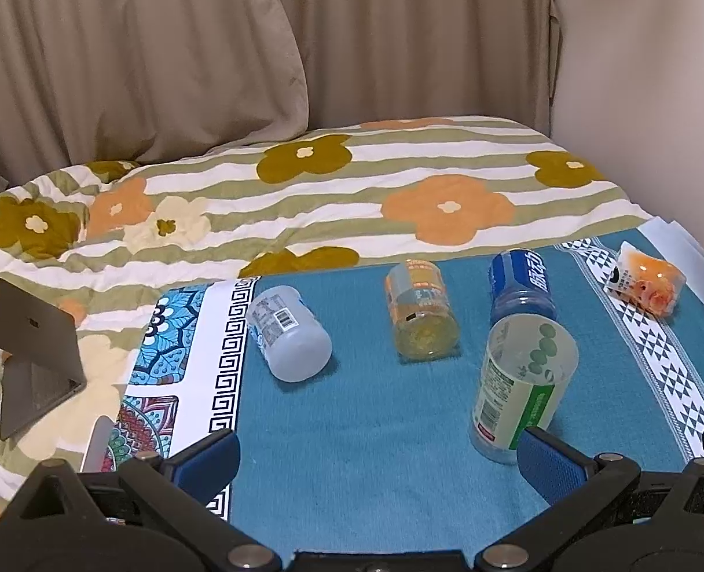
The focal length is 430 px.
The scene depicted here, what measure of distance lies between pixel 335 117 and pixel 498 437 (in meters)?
1.364

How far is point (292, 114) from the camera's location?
4.200 ft

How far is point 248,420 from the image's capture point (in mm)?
360

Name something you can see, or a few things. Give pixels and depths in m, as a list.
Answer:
- open laptop (34, 355): 0.589 m
- green label (520, 389): 0.244 m
- teal cloth (387, 442): 0.331 m
- flowered quilt (300, 192): 1.032 m

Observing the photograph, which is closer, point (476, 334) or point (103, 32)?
point (476, 334)

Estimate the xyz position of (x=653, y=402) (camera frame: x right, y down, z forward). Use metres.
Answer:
(0.280, 0.102, 0.319)

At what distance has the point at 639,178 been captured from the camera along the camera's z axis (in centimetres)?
100.0

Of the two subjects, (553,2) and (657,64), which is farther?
(553,2)

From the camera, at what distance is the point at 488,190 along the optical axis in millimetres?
963

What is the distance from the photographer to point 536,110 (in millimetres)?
1371

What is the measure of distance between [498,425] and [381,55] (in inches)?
53.76

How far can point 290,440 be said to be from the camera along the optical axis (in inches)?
13.45

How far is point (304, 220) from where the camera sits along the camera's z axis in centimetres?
94.0

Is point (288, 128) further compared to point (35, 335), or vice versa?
point (288, 128)

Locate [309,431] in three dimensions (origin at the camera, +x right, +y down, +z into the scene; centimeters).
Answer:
(-3.7, 12.1, 34.6)

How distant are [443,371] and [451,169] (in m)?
0.784

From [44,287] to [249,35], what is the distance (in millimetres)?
914

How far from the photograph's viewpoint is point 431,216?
906 mm
